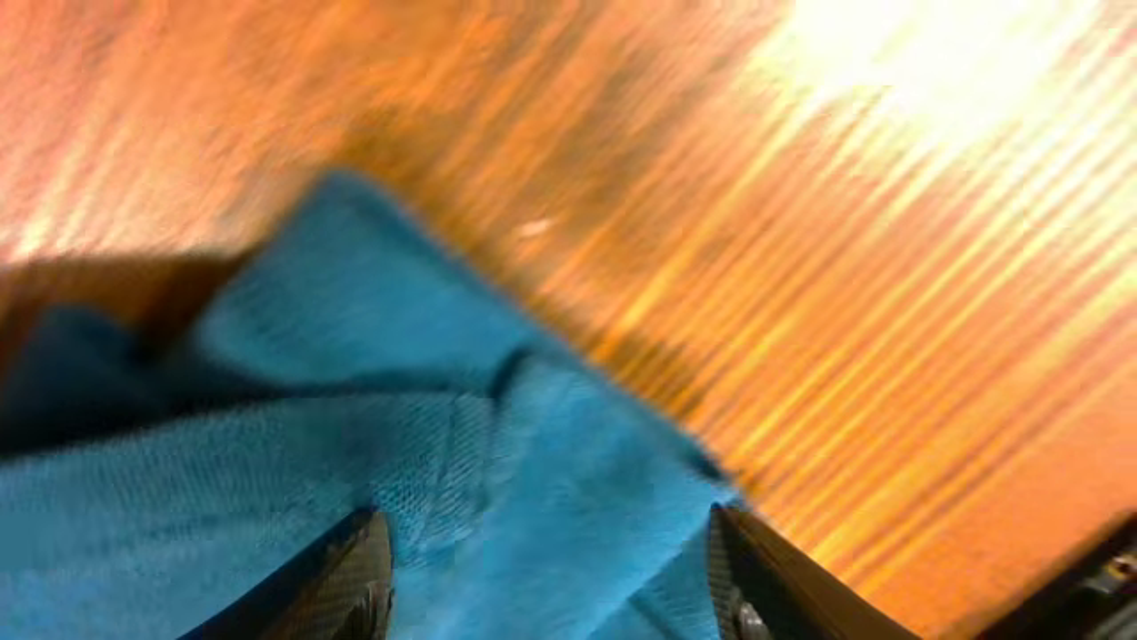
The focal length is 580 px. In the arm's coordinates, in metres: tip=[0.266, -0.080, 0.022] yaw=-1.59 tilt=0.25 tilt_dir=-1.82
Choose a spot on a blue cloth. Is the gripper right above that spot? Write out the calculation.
Blue cloth: pixel (361, 388)
Spot straight below the gripper: (525, 409)
Gap right in the image ≈ -0.032 m
Gap up in the image ≈ 0.009 m
Image right, in the arm's axes = (cos(yaw), sin(yaw)) = (cos(-1.59), sin(-1.59)) = (-0.019, -1.000)
Image up, in the arm's axes = (-sin(yaw), cos(yaw)) = (1.000, -0.019)
Move = gap right * image right + gap up * image up = -0.032 * (-0.019, -1.000) + 0.009 * (1.000, -0.019) = (0.010, 0.032) m
Goal = tip + move = (0.266, -0.080) + (0.010, 0.032) = (0.276, -0.048) m
Length of the move = sqrt(0.010^2 + 0.032^2) = 0.034 m
Lined up (within 0.02 m)? 0.034 >= 0.02, so no
